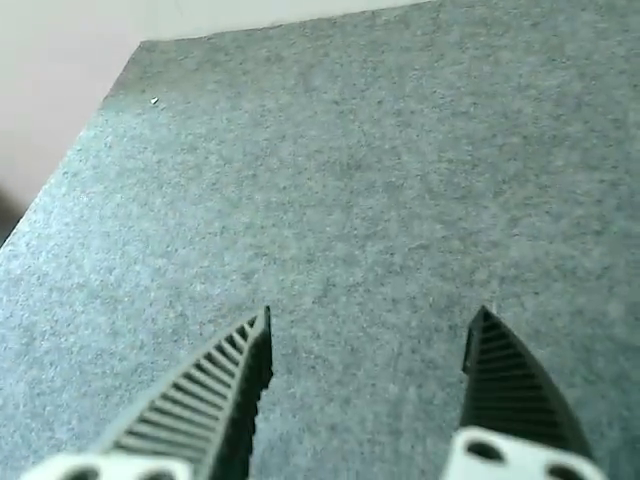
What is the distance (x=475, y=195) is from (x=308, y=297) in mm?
123

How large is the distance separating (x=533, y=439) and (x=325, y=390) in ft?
0.60

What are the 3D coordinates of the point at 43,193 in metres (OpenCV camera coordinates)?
(-0.280, -0.048, 0.460)

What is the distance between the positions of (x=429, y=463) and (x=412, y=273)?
0.10 metres

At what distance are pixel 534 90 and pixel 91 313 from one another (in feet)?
1.18

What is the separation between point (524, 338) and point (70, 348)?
1.003ft

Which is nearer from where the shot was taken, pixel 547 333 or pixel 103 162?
pixel 547 333

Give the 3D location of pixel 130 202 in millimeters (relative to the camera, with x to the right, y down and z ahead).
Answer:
(-169, -34, 404)

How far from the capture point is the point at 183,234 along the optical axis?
358 millimetres

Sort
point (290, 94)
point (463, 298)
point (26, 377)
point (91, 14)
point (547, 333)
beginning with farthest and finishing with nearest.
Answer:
point (91, 14) → point (290, 94) → point (26, 377) → point (463, 298) → point (547, 333)

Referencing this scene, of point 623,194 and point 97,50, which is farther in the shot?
point 97,50

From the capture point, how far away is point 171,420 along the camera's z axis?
8.5 centimetres

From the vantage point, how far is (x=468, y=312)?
0.807ft

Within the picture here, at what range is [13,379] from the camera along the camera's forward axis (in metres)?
0.33

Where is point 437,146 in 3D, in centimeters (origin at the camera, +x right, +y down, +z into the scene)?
(8.3, -6.6, 31.7)

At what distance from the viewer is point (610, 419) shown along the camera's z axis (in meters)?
0.20

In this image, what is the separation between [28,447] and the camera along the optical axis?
295 millimetres

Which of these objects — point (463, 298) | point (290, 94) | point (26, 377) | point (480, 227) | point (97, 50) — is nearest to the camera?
point (463, 298)

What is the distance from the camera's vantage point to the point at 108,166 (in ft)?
1.47

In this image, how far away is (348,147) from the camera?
0.35m

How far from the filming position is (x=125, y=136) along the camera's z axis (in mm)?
468

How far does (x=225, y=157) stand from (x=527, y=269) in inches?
10.22

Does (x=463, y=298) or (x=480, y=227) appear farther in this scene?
(x=480, y=227)
